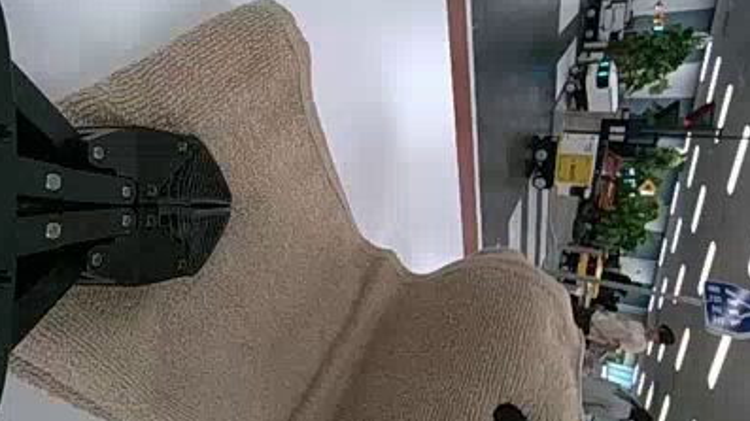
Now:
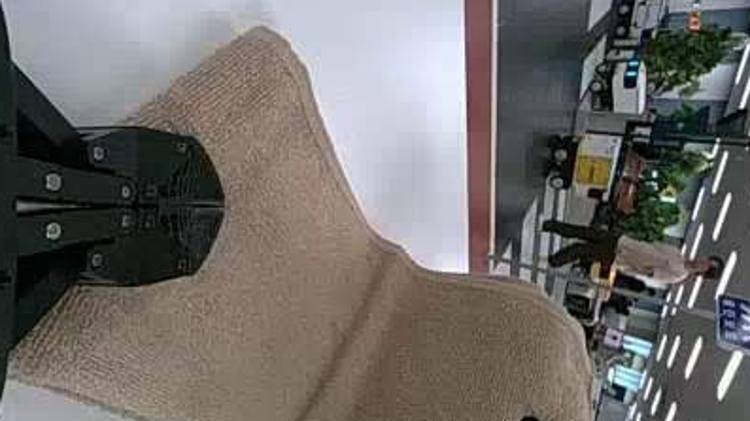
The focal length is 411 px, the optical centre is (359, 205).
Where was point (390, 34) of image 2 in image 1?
out of view
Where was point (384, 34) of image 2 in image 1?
out of view
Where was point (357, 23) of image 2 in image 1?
out of view
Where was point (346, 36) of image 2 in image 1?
out of view
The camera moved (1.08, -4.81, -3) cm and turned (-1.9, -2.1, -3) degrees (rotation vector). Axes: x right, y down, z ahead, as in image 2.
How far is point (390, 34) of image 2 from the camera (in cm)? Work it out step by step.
In image 1: out of view, so can't triangulate
Estimated depth: about 32.1 cm
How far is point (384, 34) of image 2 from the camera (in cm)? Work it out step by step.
In image 1: out of view, so can't triangulate
Estimated depth: about 31.5 cm
